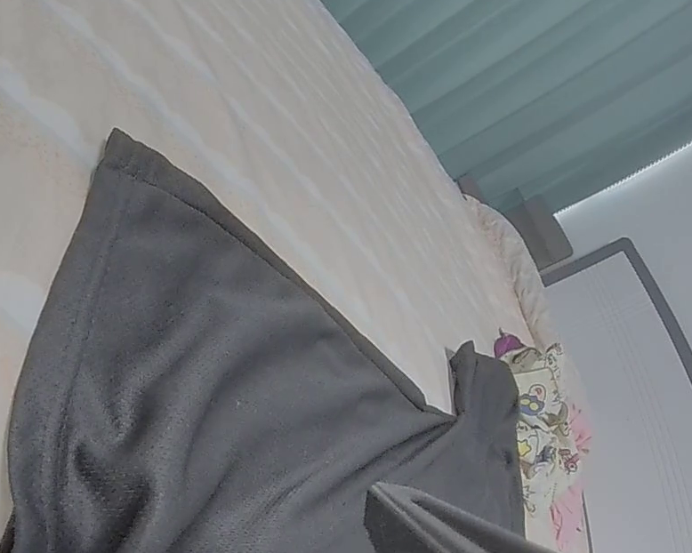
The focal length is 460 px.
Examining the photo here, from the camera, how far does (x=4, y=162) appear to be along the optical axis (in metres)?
0.122

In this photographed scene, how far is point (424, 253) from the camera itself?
628 mm

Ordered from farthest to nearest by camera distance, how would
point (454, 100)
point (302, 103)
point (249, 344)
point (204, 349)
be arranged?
point (454, 100) > point (302, 103) > point (249, 344) > point (204, 349)

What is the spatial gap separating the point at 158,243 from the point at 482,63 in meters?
1.698

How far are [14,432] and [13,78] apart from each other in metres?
0.138

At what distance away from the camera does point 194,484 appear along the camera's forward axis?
0.137 metres

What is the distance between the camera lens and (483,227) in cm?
153.7

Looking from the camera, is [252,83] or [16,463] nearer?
[16,463]

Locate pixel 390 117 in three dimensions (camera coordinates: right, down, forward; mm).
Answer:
(104, -321, 966)

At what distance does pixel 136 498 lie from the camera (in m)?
0.114

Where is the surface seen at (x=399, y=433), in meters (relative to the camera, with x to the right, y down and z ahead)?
(0.037, 0.097, 0.295)

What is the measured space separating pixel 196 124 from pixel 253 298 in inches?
4.54

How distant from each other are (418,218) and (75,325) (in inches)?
24.18

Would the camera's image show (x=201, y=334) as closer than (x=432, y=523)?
No

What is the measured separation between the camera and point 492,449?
0.496m

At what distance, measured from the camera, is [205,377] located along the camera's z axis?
0.530ft

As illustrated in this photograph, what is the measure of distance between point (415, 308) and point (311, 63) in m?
0.347

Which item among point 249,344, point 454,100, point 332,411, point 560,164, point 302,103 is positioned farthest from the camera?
point 560,164

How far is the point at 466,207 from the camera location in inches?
56.03

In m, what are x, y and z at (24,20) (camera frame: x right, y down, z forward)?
(-0.135, -0.121, 0.156)

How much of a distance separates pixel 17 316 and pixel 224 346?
86 mm

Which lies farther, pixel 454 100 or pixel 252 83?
pixel 454 100

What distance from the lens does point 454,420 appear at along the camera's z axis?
1.346 feet
